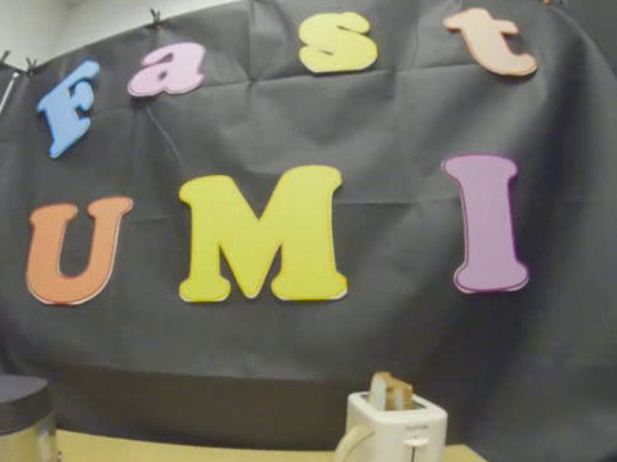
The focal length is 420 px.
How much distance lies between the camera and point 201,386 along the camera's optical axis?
30.63 inches

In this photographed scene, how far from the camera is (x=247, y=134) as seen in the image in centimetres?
93.5

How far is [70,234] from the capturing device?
939 millimetres

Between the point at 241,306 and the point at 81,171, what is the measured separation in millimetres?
613

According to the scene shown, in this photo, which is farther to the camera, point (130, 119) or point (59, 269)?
point (130, 119)

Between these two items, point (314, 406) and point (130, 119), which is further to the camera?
point (130, 119)

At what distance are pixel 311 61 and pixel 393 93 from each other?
22.2 cm

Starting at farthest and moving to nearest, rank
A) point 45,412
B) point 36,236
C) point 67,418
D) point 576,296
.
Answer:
point 36,236 → point 67,418 → point 576,296 → point 45,412

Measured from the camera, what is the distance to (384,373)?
2.221ft

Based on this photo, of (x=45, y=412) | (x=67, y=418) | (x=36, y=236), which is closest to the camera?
(x=45, y=412)

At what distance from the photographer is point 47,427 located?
18.05 inches

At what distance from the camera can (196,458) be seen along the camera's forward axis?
26.45 inches

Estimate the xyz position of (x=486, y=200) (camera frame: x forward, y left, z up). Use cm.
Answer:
(77.6, -34.4, 8.7)

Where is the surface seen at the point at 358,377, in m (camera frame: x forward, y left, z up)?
(0.747, -0.102, -0.303)

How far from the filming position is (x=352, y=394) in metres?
0.744

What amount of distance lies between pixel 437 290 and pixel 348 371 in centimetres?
24.0

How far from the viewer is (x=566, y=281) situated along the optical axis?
71.9 cm

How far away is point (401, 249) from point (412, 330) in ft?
0.560

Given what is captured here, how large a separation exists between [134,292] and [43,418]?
43.0 cm

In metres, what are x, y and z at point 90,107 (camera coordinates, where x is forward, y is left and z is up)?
(1.075, 0.587, 0.450)

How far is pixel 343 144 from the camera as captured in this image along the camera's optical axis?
886mm

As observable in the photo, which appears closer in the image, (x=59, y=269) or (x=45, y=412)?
(x=45, y=412)

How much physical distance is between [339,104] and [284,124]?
133 mm
